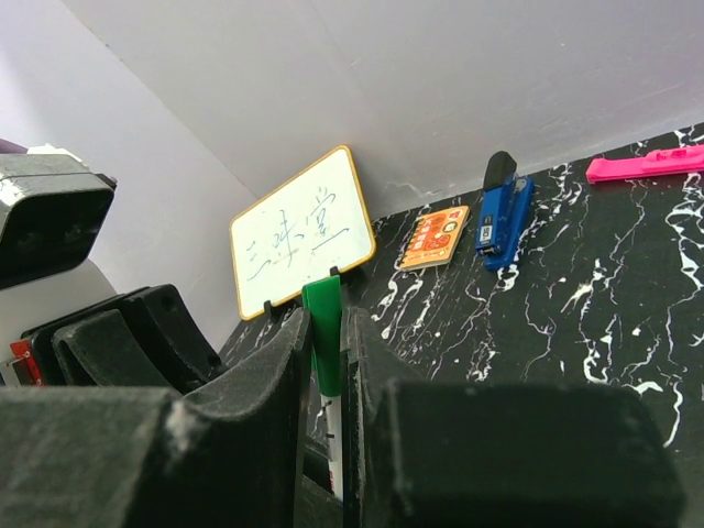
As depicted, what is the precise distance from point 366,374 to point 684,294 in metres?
0.34

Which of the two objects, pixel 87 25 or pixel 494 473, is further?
pixel 87 25

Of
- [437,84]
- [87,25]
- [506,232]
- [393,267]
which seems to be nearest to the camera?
[506,232]

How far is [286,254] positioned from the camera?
2.415 ft

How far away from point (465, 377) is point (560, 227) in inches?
7.62

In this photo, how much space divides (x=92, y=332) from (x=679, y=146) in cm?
52.0

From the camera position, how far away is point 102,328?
0.15 metres

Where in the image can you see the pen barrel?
(334, 451)

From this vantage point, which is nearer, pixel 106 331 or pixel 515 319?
pixel 106 331

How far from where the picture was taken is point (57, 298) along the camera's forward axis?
16.4 cm

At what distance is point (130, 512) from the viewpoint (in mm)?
28

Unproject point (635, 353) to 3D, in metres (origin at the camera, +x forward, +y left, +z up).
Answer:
(0.314, -0.207, -0.063)

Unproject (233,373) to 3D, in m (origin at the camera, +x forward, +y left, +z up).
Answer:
(0.088, 0.024, -0.021)

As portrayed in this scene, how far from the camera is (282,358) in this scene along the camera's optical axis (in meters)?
0.10

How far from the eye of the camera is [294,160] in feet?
2.64

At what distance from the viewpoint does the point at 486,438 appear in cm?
3.1

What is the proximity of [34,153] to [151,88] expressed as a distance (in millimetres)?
784

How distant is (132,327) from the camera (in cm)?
17.4
